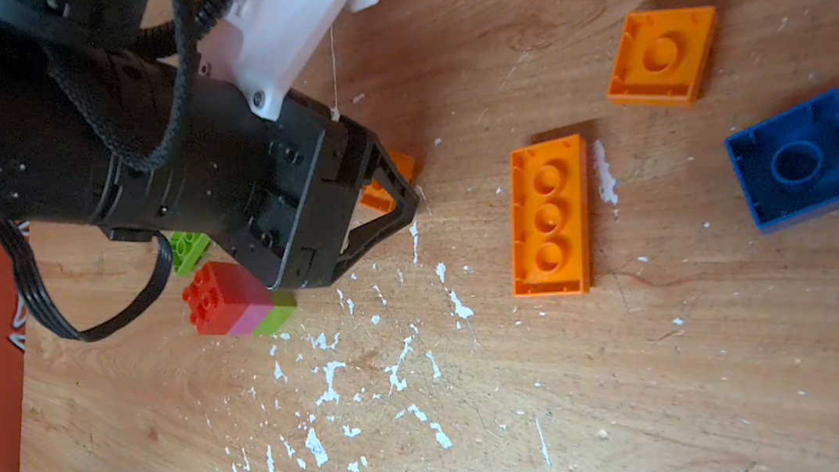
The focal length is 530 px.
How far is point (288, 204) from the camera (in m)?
0.21
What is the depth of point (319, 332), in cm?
34.4
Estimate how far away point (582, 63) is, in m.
0.24
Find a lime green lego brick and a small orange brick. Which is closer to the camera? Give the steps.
Lime green lego brick: at (281, 312), depth ≈ 35.3 cm
Small orange brick: at (669, 38), depth ≈ 20.7 cm
Comparison: 20.7 < 35.3
Answer: small orange brick
